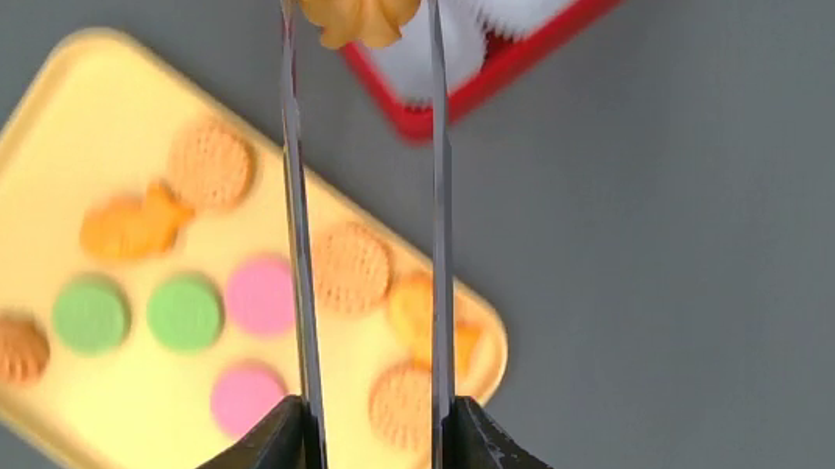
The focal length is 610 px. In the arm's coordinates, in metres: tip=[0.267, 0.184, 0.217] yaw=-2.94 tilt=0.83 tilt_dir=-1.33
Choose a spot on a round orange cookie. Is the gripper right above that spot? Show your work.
Round orange cookie: at (10, 348)
Where the gripper would land: (401, 344)
Gap right in the image ≈ -0.225 m
Gap up in the image ≈ -0.003 m
Image right, in the arm's axes = (cos(yaw), sin(yaw)) = (cos(-2.94), sin(-2.94)) = (-0.980, -0.200)
Image up, in the arm's axes = (-sin(yaw), cos(yaw)) = (0.200, -0.980)
Move = gap right × image right + gap up × image up = -0.225 × (-0.980, -0.200) + (-0.003) × (0.200, -0.980) = (0.220, 0.048) m
Target = tip + move = (0.267, 0.184) + (0.220, 0.048) = (0.487, 0.232) m
Distance to move = √(0.220² + 0.048²) = 0.225 m
Lined up (within 0.02 m)? 0.225 ≥ 0.02, so no
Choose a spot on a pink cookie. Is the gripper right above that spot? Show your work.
Pink cookie: at (259, 289)
Where the gripper would land: (401, 344)
Gap right in the image ≈ -0.080 m
Gap up in the image ≈ 0.032 m
Image right, in the arm's axes = (cos(yaw), sin(yaw)) = (cos(-2.94), sin(-2.94)) = (-0.980, -0.200)
Image up, in the arm's axes = (-sin(yaw), cos(yaw)) = (0.200, -0.980)
Move = gap right × image right + gap up × image up = -0.080 × (-0.980, -0.200) + 0.032 × (0.200, -0.980) = (0.085, -0.015) m
Target = tip + move = (0.267, 0.184) + (0.085, -0.015) = (0.352, 0.169) m
Distance to move = √(0.085² + (-0.015)²) = 0.086 m
Lined up (within 0.02 m)? 0.086 ≥ 0.02, so no
